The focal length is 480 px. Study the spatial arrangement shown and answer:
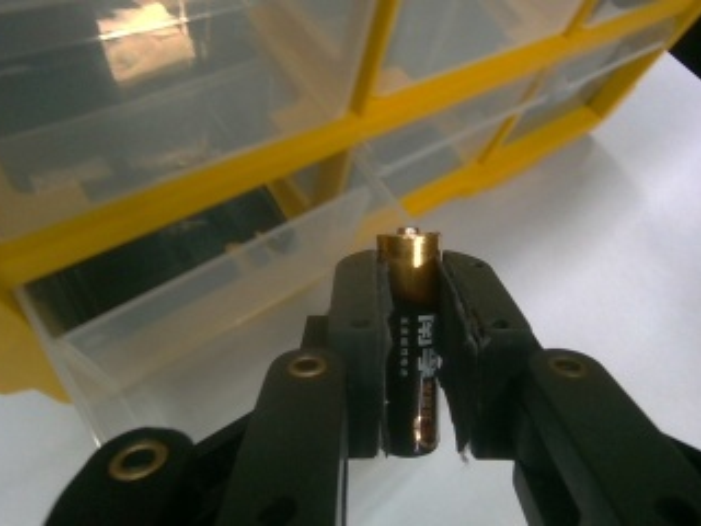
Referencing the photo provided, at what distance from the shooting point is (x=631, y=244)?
32.7cm

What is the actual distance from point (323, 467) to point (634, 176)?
1.274 feet

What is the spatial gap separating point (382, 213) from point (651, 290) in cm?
23.2

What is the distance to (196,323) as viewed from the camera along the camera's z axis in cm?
19.0

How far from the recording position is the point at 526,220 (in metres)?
0.32

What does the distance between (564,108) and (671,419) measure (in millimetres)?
210

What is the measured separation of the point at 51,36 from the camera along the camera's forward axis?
0.300 feet

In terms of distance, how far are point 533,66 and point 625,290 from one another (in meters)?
0.17

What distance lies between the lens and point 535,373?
6.5 centimetres

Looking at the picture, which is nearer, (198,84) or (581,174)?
(198,84)

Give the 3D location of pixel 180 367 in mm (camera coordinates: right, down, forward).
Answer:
(-82, 51, 233)

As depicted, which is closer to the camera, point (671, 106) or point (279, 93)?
point (279, 93)

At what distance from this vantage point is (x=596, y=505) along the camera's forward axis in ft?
0.15

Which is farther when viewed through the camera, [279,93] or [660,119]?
[660,119]

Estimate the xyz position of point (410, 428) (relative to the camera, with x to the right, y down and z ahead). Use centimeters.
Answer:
(1.2, 3.2, 9.3)

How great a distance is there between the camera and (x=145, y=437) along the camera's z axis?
0.196 feet

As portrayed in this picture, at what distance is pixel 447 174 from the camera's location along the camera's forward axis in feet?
0.95

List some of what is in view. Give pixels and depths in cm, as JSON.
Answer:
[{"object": "pulled-out drawer", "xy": [217, 314], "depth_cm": 19.8}, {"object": "battery", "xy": [415, 338], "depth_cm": 9.1}]
